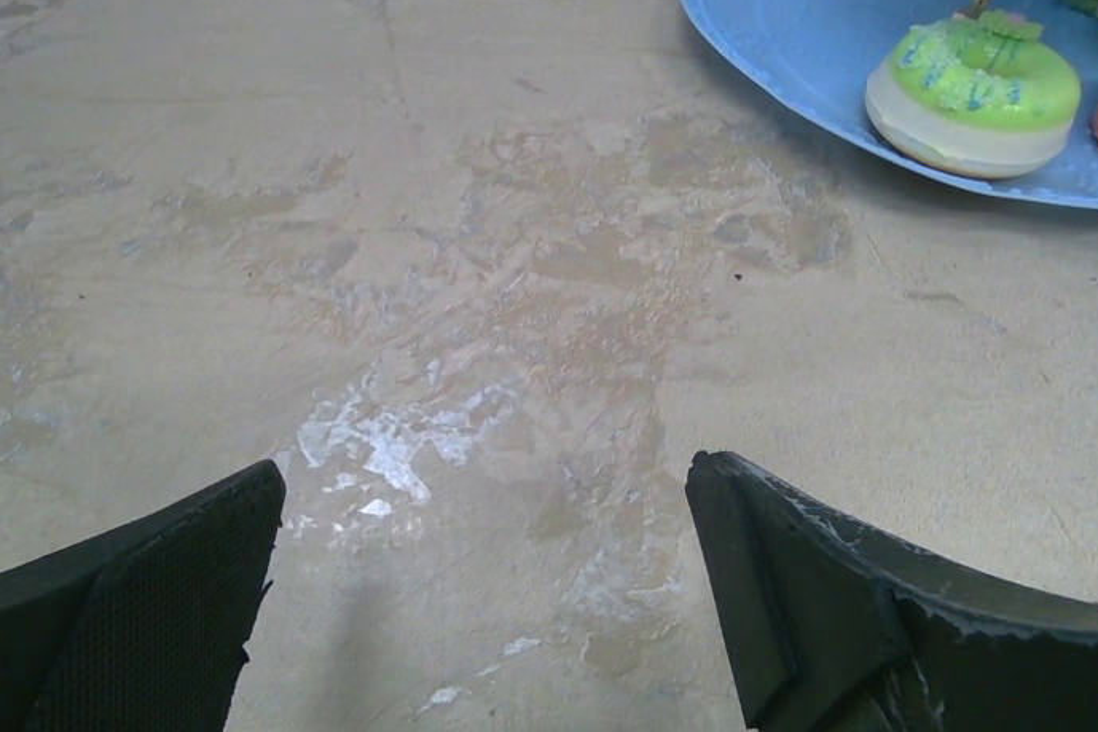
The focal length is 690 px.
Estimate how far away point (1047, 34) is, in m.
0.298
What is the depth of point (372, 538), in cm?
18.9
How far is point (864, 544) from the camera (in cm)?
9.3
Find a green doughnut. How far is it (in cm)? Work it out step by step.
Position in the image: (976, 70)
Edges: (891, 71), (1074, 71)
Apparent size = 1074 - 891 = 183 px
Actual size ≈ 6.0 cm
Depth = focal length * actual size / apparent size = 690 * 6.0 / 183 = 22.6 cm
